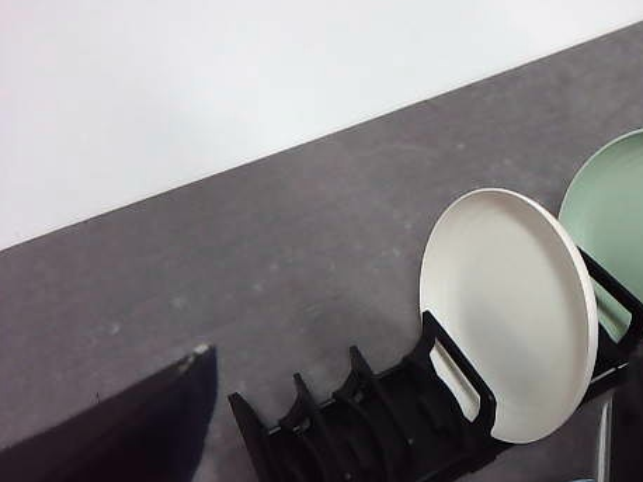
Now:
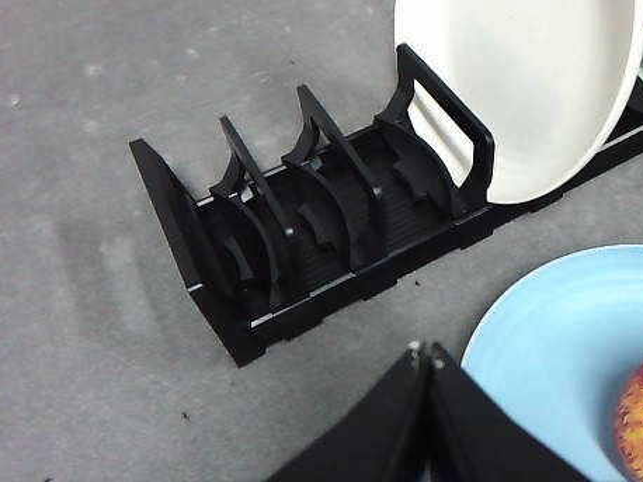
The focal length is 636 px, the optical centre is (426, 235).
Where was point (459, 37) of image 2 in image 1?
[469, 306]
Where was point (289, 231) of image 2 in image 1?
[348, 475]
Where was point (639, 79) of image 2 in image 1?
[604, 331]
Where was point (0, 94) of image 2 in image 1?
[104, 322]
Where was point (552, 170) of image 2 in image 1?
[540, 418]
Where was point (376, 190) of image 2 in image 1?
[410, 440]
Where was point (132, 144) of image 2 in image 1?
[230, 397]
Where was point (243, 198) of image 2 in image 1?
[303, 428]
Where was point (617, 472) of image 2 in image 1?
out of view
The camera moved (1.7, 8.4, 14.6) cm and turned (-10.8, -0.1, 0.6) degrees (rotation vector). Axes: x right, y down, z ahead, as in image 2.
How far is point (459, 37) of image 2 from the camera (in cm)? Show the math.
Match in image 1: (469, 306)
Lens distortion: small
Without the rotation = (469, 306) rotated by (10.8, 0.1, -0.6) degrees = (470, 185)
Disparity in y = 185 - 37 = 148 px
Pixels from centre = 185 - 235 = -50 px
Depth = (focal length * move down - pixels from centre * move ahead) / disparity = (636 * 8.4 - (-50) * 14.6) / 148 = (5342.4 - (-730)) / 148 = 6072.4 / 148 = 41.0 cm
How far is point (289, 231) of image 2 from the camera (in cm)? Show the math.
Match in image 1: (348, 475)
Lens distortion: small
Without the rotation = (348, 475) rotated by (10.8, 0.1, -0.6) degrees = (355, 346)
Disparity in y = 346 - 231 = 115 px
Pixels from centre = 346 - 235 = 111 px
Depth = (focal length * move down - pixels from centre * move ahead) / disparity = (636 * 8.4 - 111 * 14.6) / 115 = (5342.4 - 1620.6) / 115 = 3721.8 / 115 = 32.4 cm
